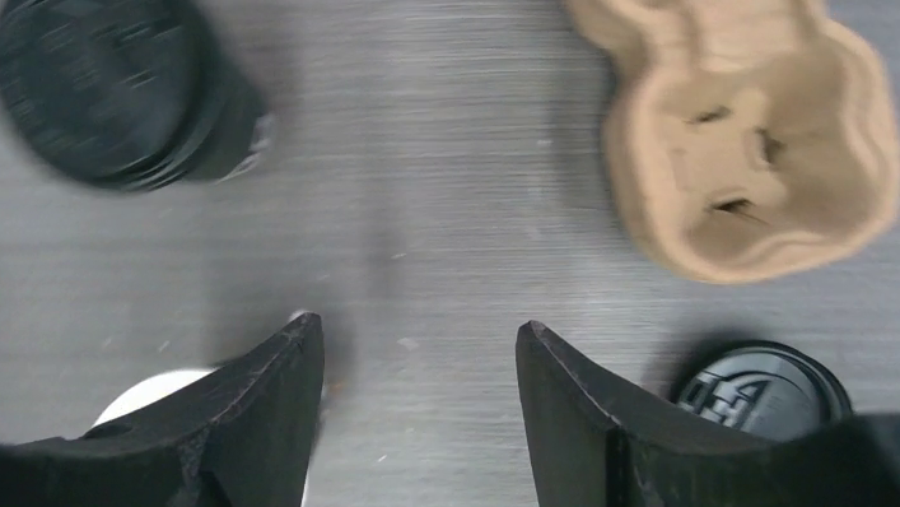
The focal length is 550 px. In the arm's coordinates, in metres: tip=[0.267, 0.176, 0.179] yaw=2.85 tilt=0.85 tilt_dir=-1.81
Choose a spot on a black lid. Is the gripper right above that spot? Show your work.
Black lid: pixel (105, 52)
Going straight down, the gripper lands at: (439, 291)
Offset right in the picture ≈ -0.118 m
Offset up in the picture ≈ 0.094 m
Picture right, in the arm's axes = (cos(yaw), sin(yaw)) = (cos(2.85), sin(2.85)) = (-0.958, 0.287)
Picture up, in the arm's axes = (-sin(yaw), cos(yaw)) = (-0.287, -0.958)
Move = offset right × picture right + offset up × picture up = -0.118 × (-0.958, 0.287) + 0.094 × (-0.287, -0.958) = (0.086, -0.124) m
New position = tip + move = (0.267, 0.176) + (0.086, -0.124) = (0.353, 0.052) m
Distance to move = √(0.086² + (-0.124)²) = 0.151 m
Lined up (within 0.02 m)? 0.151 ≥ 0.02, so no
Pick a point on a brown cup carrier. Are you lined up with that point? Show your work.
Brown cup carrier: pixel (752, 142)
Going straight down, the gripper lands at: (439, 291)
Offset right in the picture ≈ 0.154 m
Offset up in the picture ≈ 0.077 m
Picture right, in the arm's axes = (cos(yaw), sin(yaw)) = (cos(2.85), sin(2.85)) = (-0.958, 0.287)
Picture up, in the arm's axes = (-sin(yaw), cos(yaw)) = (-0.287, -0.958)
Move = offset right × picture right + offset up × picture up = 0.154 × (-0.958, 0.287) + 0.077 × (-0.287, -0.958) = (-0.170, -0.030) m
New position = tip + move = (0.267, 0.176) + (-0.170, -0.030) = (0.097, 0.146) m
Distance to move = √((-0.170)² + (-0.030)²) = 0.173 m
Lined up (within 0.02 m)? 0.173 ≥ 0.02, so no
